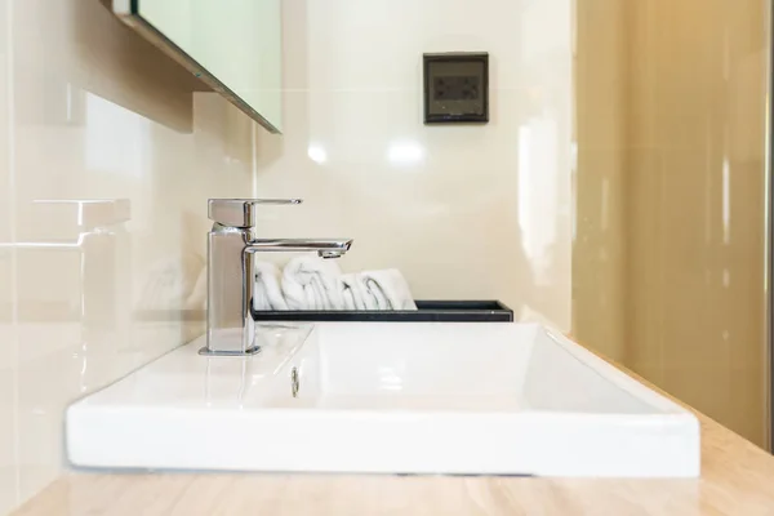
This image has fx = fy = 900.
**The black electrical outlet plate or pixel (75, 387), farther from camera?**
The black electrical outlet plate

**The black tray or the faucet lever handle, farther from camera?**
The black tray

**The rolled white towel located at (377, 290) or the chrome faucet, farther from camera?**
The rolled white towel

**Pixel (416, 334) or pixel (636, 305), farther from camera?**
Pixel (636, 305)

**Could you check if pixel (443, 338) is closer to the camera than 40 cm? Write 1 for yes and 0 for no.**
0

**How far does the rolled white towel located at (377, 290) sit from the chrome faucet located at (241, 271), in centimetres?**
25.5 cm

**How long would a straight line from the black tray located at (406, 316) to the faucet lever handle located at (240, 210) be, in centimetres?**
26.6 cm

